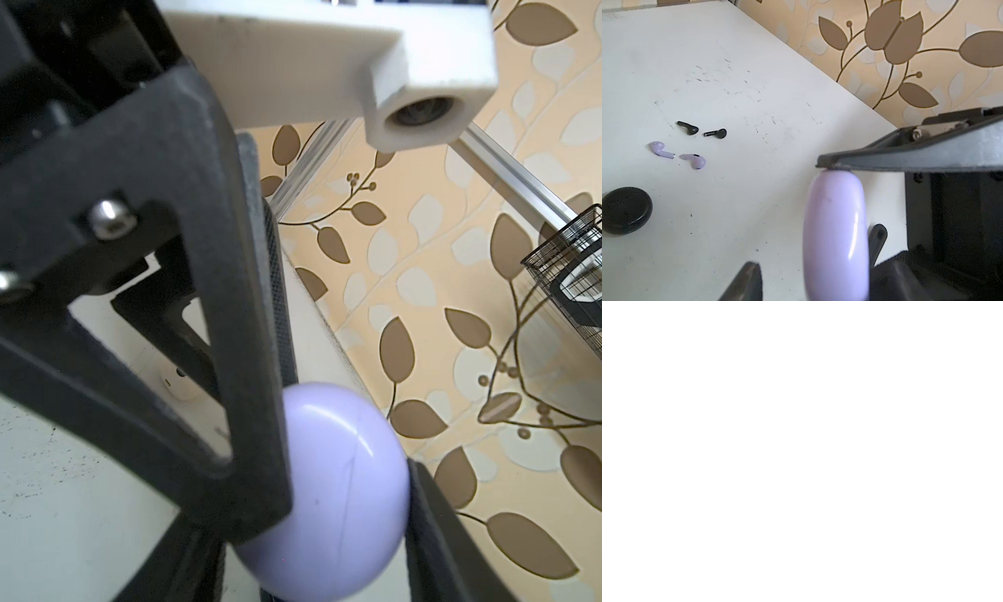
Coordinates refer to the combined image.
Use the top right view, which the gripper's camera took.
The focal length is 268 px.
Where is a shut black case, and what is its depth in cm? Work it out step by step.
Location: (624, 210)
Edges: (615, 189), (632, 231)
Span in pixels = √((632 - 615)² + (231 - 189)²) = 45 px
Physical span ≈ 4.8 cm
Distance = focal length × physical span / span in pixels = 268 × 4.8 / 45 = 28.6 cm
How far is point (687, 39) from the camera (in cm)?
56.3
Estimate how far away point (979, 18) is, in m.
0.619
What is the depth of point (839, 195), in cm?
8.2
